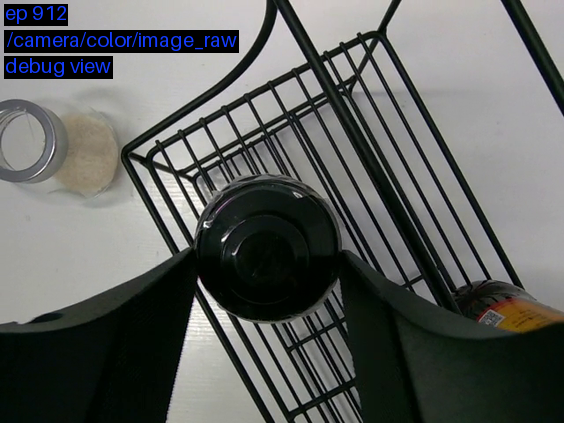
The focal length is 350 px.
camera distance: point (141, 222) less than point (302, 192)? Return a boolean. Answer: false
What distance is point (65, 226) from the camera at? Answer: approximately 0.385 meters
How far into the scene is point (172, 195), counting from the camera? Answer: approximately 0.380 meters
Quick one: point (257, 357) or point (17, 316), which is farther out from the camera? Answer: point (17, 316)
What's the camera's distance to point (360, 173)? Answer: approximately 0.374 meters
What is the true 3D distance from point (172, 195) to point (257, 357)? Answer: approximately 0.211 meters
